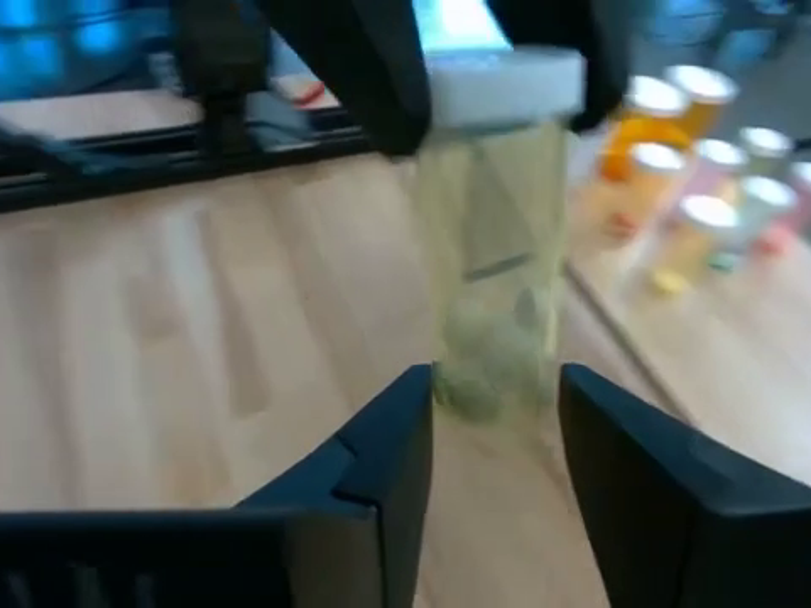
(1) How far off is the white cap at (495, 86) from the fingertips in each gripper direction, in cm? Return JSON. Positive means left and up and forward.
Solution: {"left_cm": 0.6, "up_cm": 5.6, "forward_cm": -2.3}
